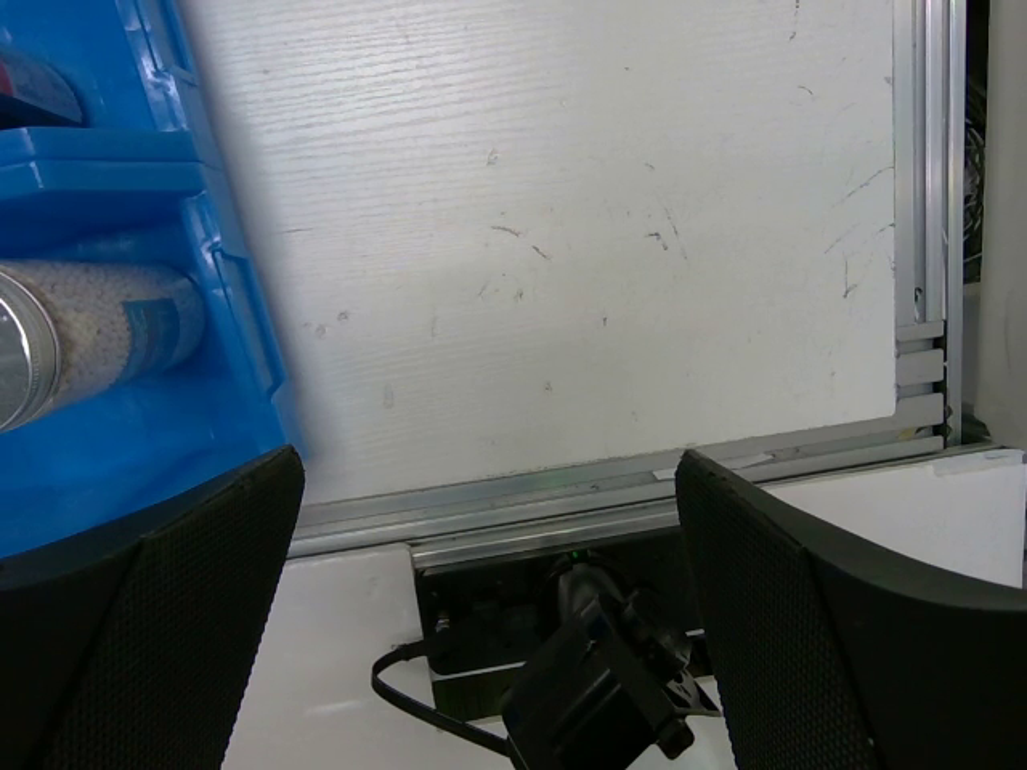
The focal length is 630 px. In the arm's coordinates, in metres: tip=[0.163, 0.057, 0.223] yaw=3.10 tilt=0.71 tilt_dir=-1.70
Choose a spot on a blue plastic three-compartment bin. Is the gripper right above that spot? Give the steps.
Blue plastic three-compartment bin: at (130, 188)
Going straight down, the gripper lands at: (474, 356)
Gap right in the image ≈ -0.139 m
Gap up in the image ≈ 0.078 m
Image right, in the arm's axes = (cos(yaw), sin(yaw)) = (cos(3.10), sin(3.10)) = (-0.999, 0.042)
Image up, in the arm's axes = (-sin(yaw), cos(yaw)) = (-0.042, -0.999)
Move = gap right * image right + gap up * image up = -0.139 * (-0.999, 0.042) + 0.078 * (-0.042, -0.999) = (0.136, -0.084) m
New position = tip + move = (0.163, 0.057) + (0.136, -0.084) = (0.299, -0.027) m
Length of the move = sqrt(0.136^2 + (-0.084)^2) = 0.160 m
Lined up (within 0.02 m)? 0.160 >= 0.02, so no
